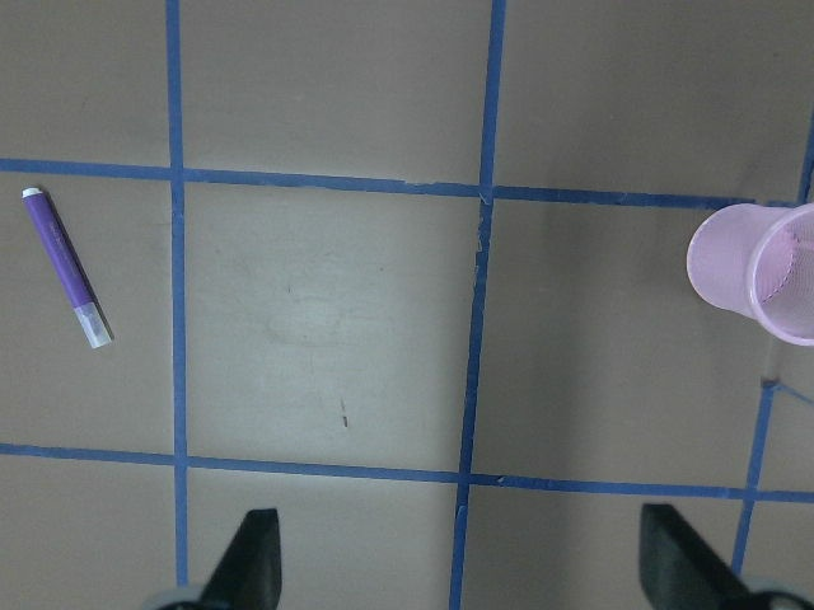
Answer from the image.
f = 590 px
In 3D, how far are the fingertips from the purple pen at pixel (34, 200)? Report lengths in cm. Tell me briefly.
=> approx 44.4 centimeters
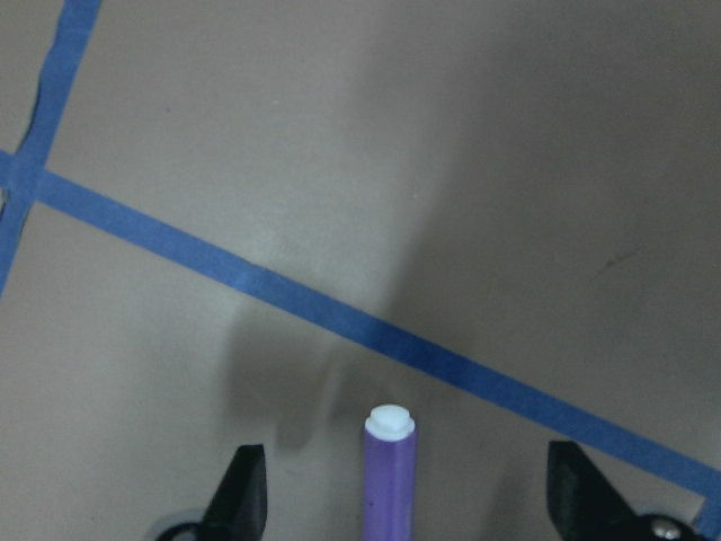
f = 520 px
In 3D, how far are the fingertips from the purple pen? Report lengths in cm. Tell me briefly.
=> approx 0.7 centimeters
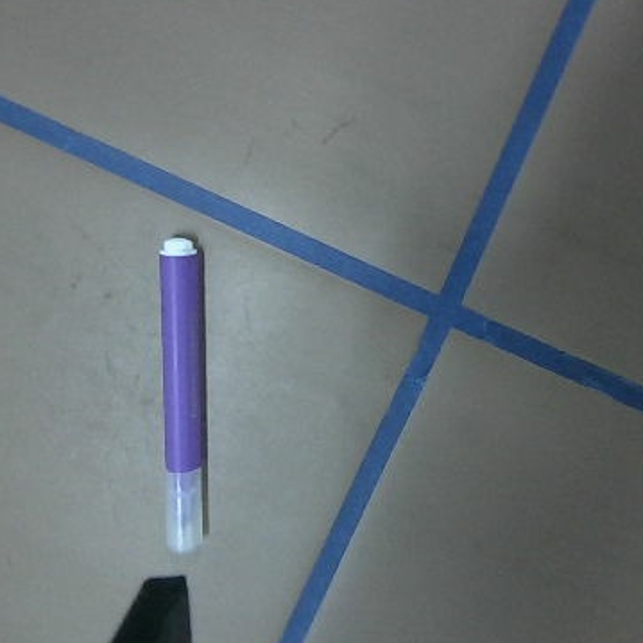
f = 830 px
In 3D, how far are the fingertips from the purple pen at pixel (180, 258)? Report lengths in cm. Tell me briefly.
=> approx 21.3 centimeters
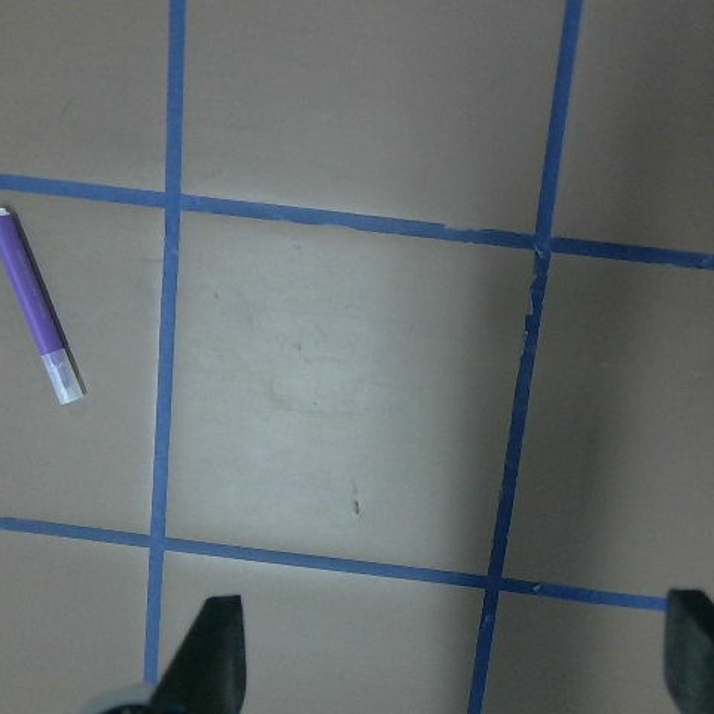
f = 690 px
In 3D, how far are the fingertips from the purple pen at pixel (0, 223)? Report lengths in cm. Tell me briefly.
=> approx 41.4 centimeters
